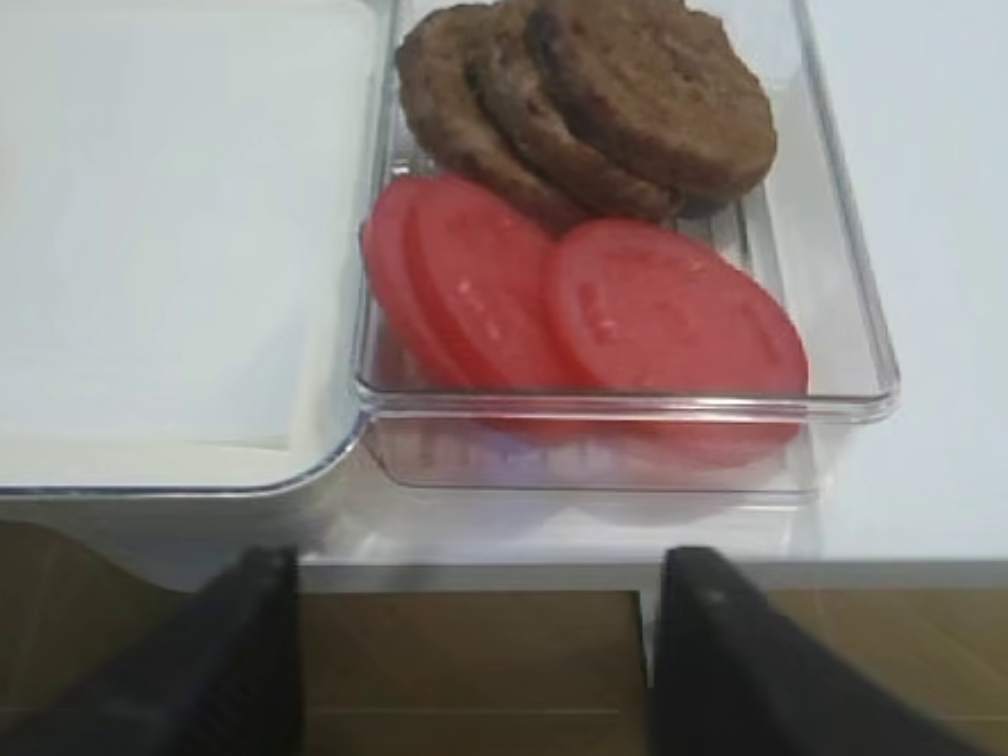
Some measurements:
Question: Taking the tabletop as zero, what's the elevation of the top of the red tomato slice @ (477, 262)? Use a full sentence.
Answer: Measured up from the tabletop, the highest point of the red tomato slice @ (477, 262) is at 61 mm.

